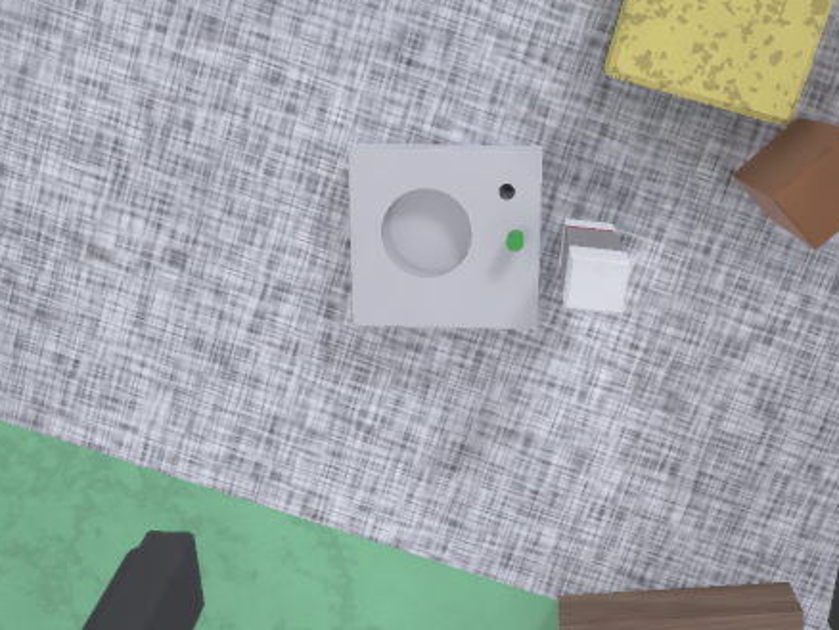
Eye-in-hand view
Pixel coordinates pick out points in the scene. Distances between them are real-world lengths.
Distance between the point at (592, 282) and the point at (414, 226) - 76 millimeters
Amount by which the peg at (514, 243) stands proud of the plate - 8 millimeters
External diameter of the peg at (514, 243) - 6 millimeters
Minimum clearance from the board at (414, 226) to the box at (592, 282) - 7 millimeters
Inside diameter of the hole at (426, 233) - 30 millimeters
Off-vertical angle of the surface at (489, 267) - 90 deg
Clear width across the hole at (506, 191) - 5 millimeters
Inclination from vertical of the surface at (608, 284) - 90 deg
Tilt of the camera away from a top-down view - 18 deg
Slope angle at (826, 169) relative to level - 1 deg
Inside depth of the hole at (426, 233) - 7 millimeters
